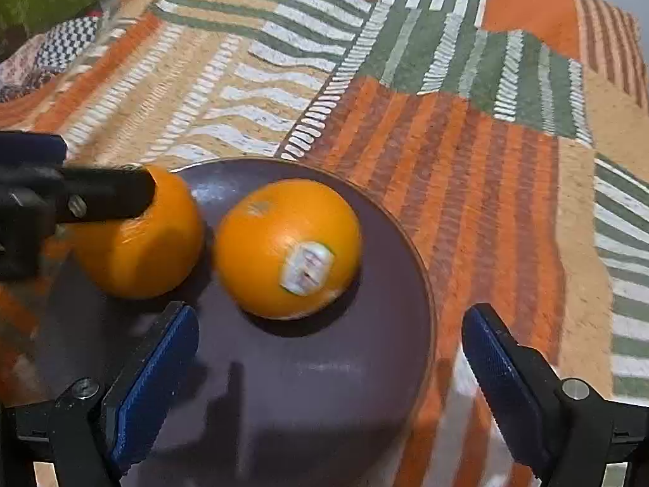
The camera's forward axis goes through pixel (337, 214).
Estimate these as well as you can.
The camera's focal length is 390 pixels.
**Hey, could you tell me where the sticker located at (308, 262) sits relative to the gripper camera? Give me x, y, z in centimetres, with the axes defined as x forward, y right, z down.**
(14.2, -0.7, 1.9)

